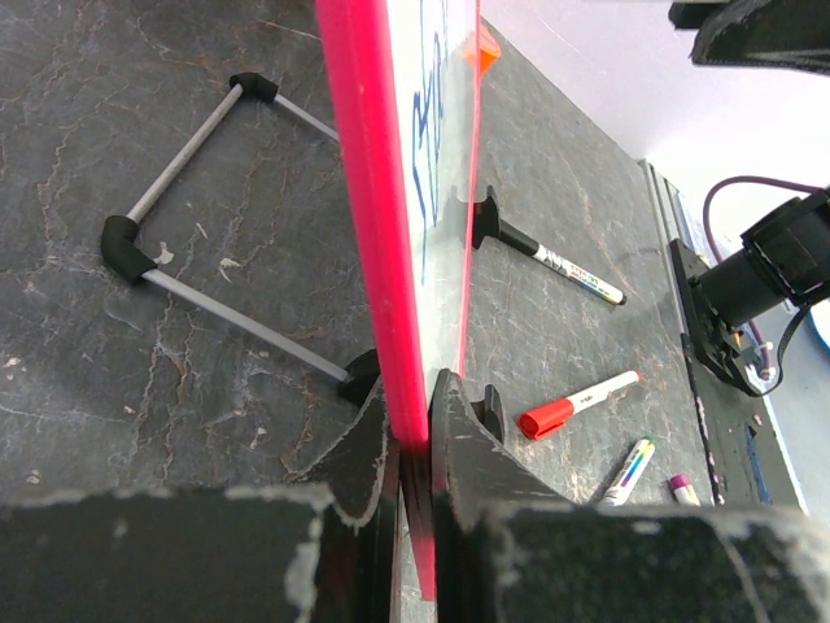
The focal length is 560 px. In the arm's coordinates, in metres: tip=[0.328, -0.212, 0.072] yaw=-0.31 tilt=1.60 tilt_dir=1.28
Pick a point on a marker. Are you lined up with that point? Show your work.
Marker: pixel (541, 421)
Spot straight below the gripper: (306, 481)
Error right in the image: about 0.116 m
Error up in the image: about 0.059 m
Image right, in the arm's axes = (cos(yaw), sin(yaw)) = (cos(-0.31), sin(-0.31)) = (0.952, -0.305)
Image up, in the arm's axes = (-sin(yaw), cos(yaw)) = (0.305, 0.952)
Move = error right * image right + error up * image up = 0.116 * (0.952, -0.305) + 0.059 * (0.305, 0.952) = (0.128, 0.021) m
Goal = tip + move = (0.328, -0.212) + (0.128, 0.021) = (0.456, -0.191) m
Length of the move = sqrt(0.128^2 + 0.021^2) = 0.130 m
Lined up (within 0.02 m)? 0.130 >= 0.02, so no
